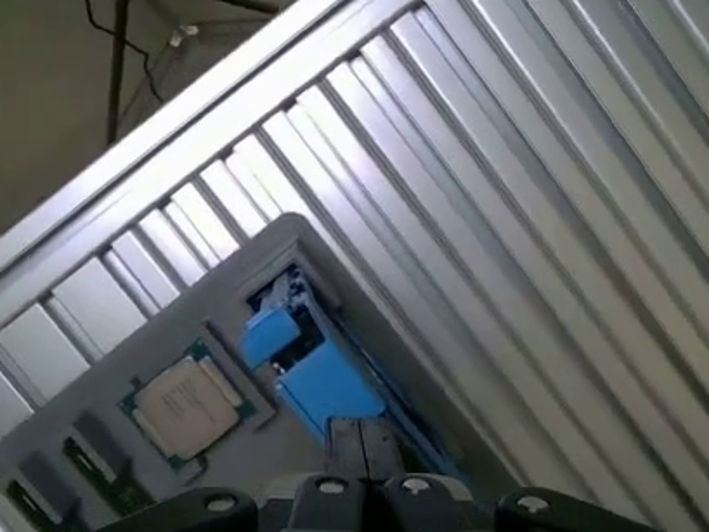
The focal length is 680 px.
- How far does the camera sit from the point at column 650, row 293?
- 14.3 in.
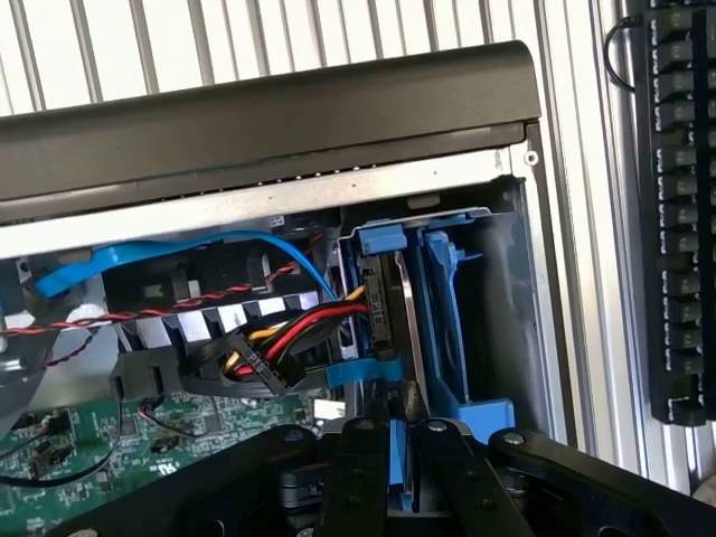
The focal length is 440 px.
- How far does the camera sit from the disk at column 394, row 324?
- 6.8 in.
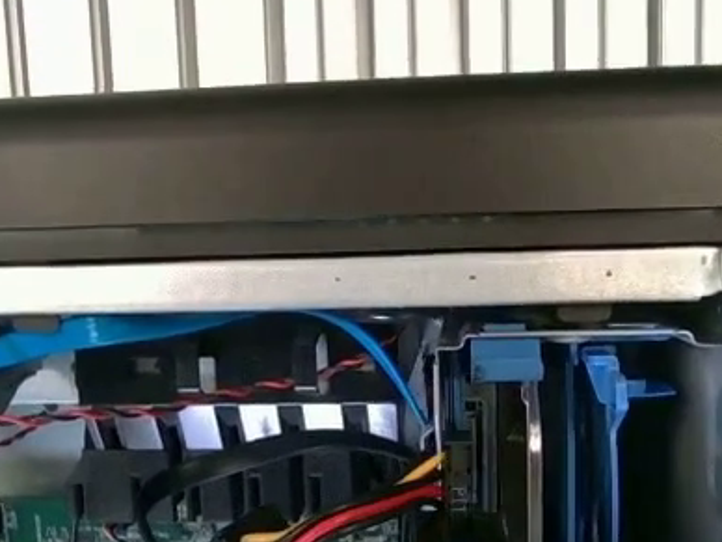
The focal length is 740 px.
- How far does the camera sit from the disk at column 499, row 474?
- 6.8 in.
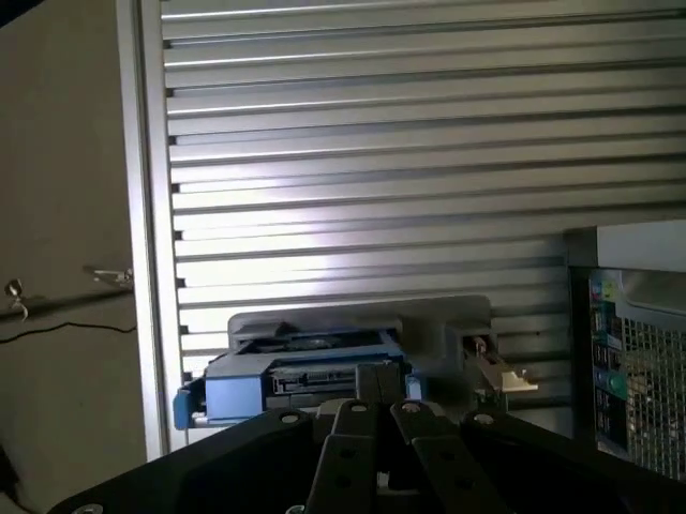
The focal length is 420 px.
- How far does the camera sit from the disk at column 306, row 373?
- 7.9 in.
